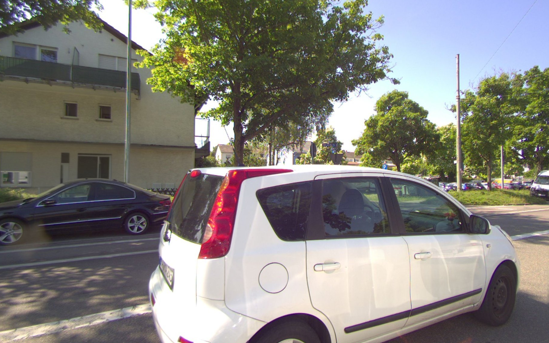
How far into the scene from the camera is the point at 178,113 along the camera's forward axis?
718 inches

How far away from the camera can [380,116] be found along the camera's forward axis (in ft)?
86.0

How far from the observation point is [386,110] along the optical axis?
26137 mm

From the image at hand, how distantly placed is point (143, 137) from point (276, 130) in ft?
26.4

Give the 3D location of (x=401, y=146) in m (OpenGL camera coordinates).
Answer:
(13.82, 2.58, -32.08)

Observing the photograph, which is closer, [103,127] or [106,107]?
[103,127]

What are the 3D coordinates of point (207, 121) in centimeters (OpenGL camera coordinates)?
(-449, 326, -2006)

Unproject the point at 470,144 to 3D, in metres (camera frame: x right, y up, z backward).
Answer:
(15.08, 1.99, -22.64)

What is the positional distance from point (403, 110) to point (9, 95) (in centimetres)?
2714

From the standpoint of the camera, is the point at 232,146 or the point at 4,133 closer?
the point at 232,146

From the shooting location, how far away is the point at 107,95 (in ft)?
55.2

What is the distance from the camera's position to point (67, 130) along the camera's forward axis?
1612 cm

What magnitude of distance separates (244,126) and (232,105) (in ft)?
4.39

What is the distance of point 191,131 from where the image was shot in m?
18.7

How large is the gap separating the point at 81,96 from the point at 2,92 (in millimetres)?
3390

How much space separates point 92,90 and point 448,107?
26.3m

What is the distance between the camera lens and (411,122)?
1016 inches

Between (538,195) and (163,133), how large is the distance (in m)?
28.2

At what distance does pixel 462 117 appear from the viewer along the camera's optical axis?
2419cm

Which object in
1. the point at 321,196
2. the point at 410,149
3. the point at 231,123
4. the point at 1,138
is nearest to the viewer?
the point at 321,196

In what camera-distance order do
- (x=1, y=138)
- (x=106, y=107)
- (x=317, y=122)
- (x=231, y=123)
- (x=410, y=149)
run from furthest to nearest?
1. (x=410, y=149)
2. (x=317, y=122)
3. (x=106, y=107)
4. (x=1, y=138)
5. (x=231, y=123)

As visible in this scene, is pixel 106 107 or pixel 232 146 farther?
pixel 106 107

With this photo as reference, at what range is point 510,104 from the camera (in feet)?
74.9
